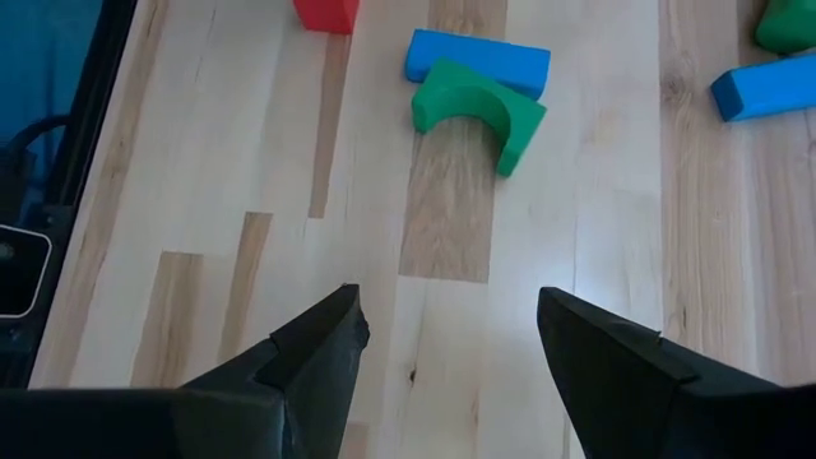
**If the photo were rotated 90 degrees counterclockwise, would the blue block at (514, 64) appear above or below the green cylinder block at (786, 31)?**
below

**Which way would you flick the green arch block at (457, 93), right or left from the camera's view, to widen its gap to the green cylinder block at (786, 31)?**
left

